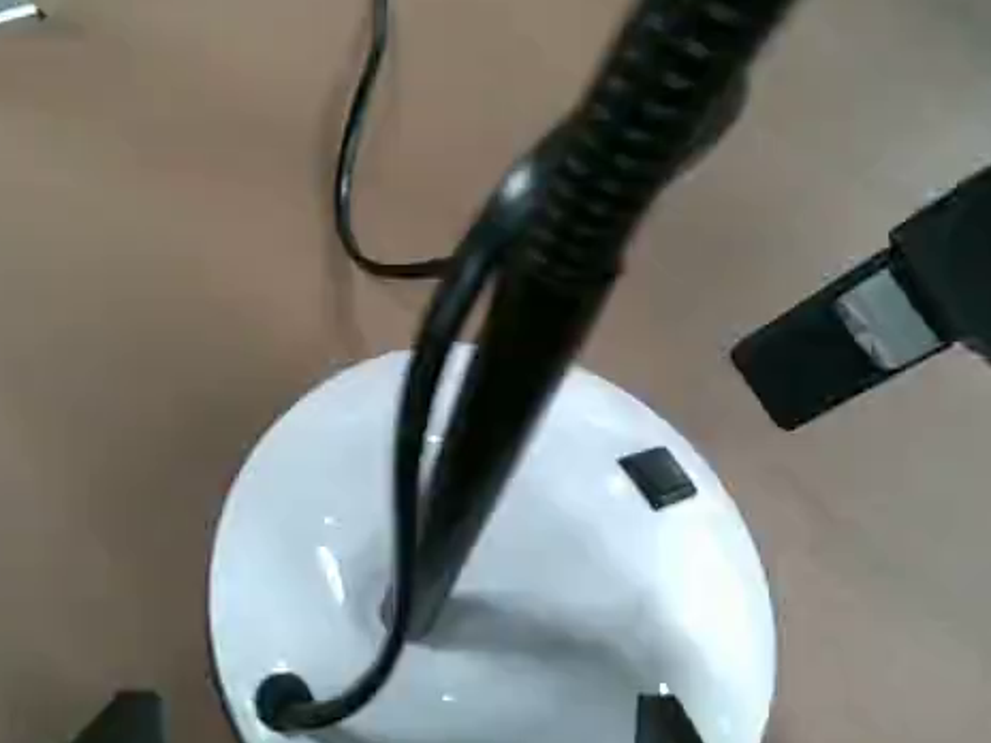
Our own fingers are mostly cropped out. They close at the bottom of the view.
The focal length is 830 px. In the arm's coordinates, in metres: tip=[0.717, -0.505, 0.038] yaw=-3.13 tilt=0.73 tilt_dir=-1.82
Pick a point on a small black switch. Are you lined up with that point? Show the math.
Small black switch: at (658, 475)
Where the gripper would land, going straight down: (385, 736)
Offset right in the image ≈ 0.070 m
Offset up in the image ≈ 0.070 m
Image right, in the arm's axes = (cos(yaw), sin(yaw)) = (cos(-3.13), sin(-3.13)) = (-1.000, -0.012)
Image up, in the arm's axes = (-sin(yaw), cos(yaw)) = (0.012, -1.000)
Move = offset right × image right + offset up × image up = 0.070 × (-1.000, -0.012) + 0.070 × (0.012, -1.000) = (-0.069, -0.071) m
Target = tip + move = (0.717, -0.505) + (-0.069, -0.071) = (0.648, -0.576) m
Length of the move = √((-0.069)² + (-0.071)²) = 0.099 m
Lined up (within 0.02 m)? 0.099 ≥ 0.02, so no
